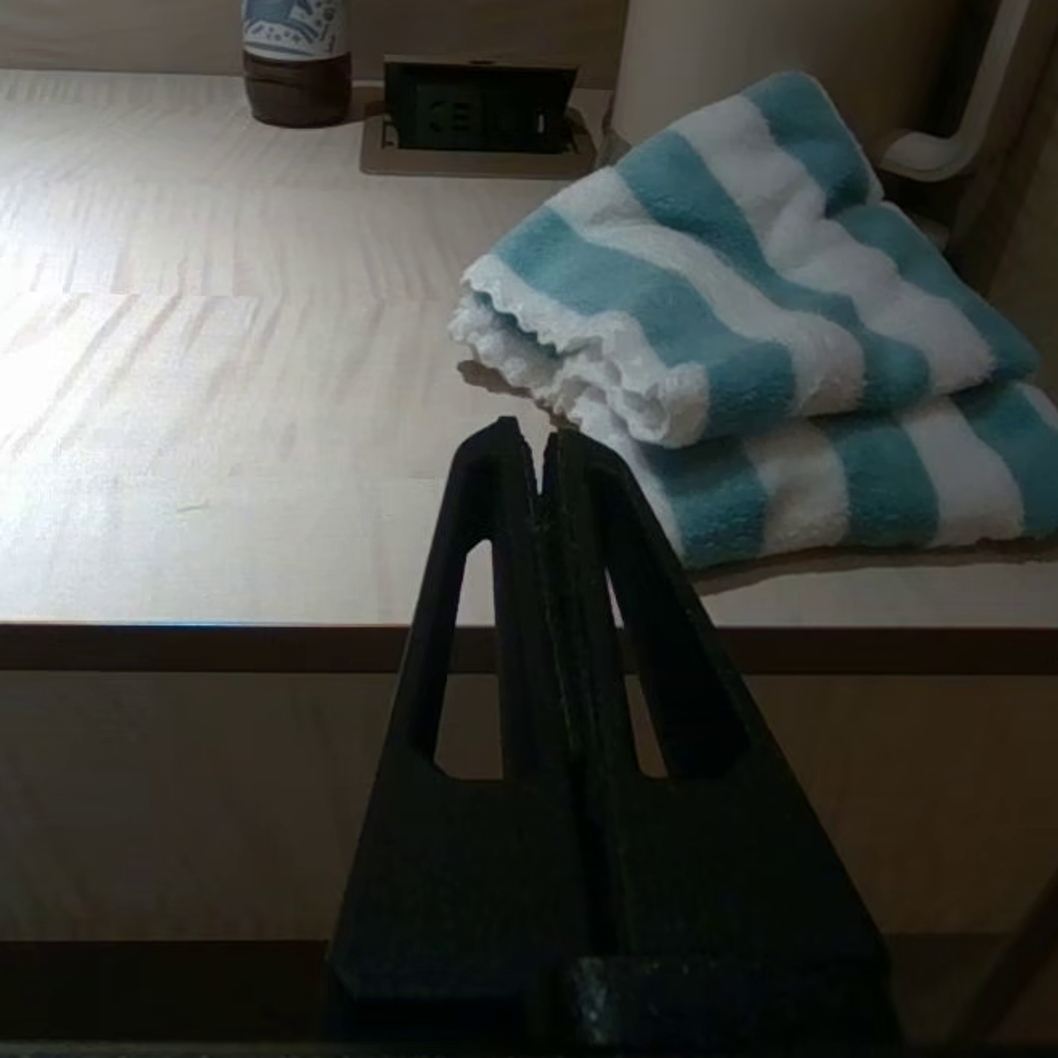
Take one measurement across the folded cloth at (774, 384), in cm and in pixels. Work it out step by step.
Physical size ≈ 17.6 cm
Edges: (599, 169), (907, 547)
Size in the image = √((907 - 599)² + (547 - 169)²) = 488 px
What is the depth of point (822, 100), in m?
0.39
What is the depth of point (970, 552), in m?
0.34
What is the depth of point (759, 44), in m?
0.41
